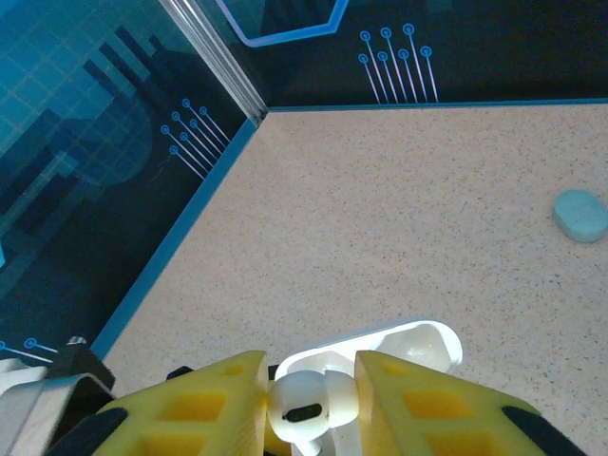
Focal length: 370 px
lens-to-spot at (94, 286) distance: 69.2 centimetres.
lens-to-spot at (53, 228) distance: 62.3 centimetres.
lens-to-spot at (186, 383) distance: 7.2 centimetres.
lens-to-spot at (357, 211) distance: 56.4 centimetres.
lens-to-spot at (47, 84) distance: 57.8 centimetres.
